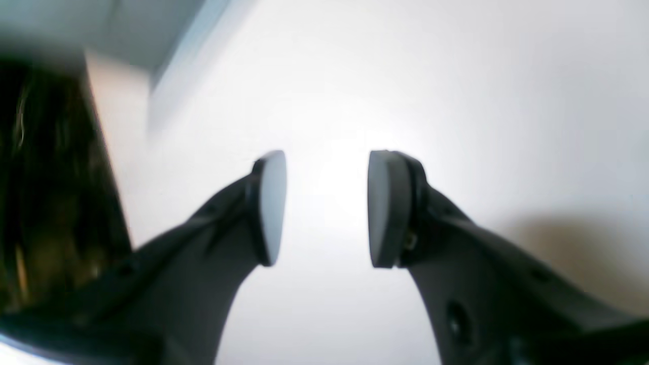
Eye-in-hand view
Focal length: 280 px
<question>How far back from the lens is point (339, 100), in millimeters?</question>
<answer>306mm.</answer>
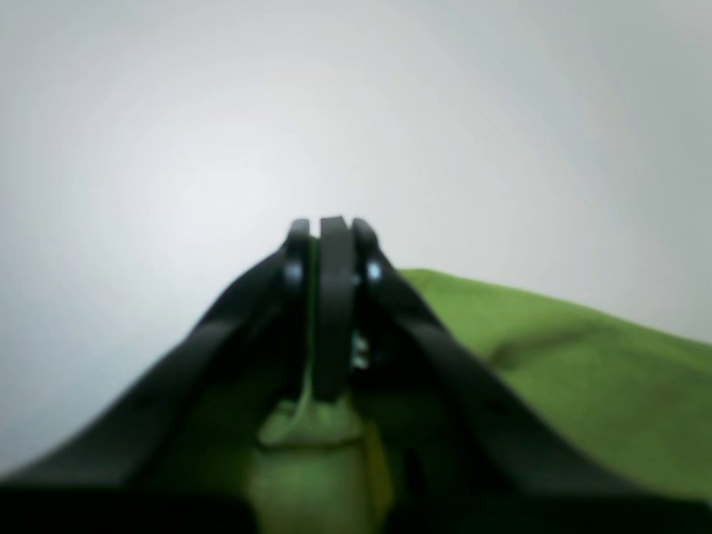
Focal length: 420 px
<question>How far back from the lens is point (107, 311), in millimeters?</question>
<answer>117mm.</answer>
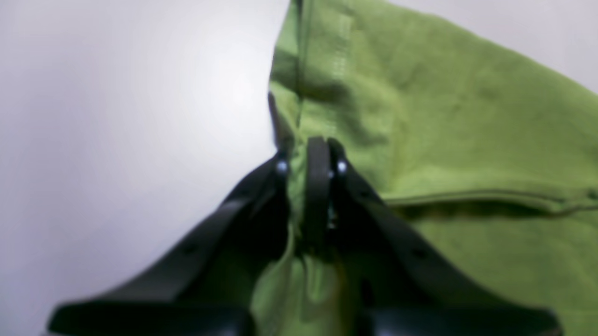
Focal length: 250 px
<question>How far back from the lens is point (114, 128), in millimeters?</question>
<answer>114mm.</answer>
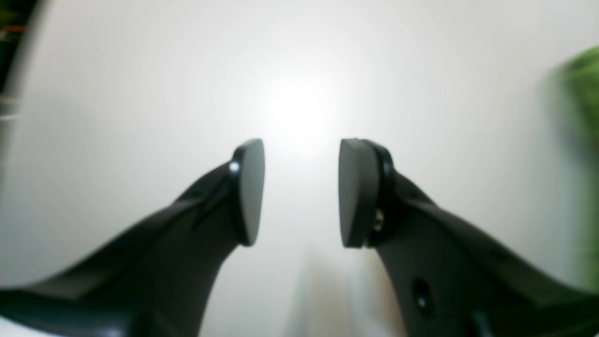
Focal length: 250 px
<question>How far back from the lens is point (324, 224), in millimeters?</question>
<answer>215mm.</answer>
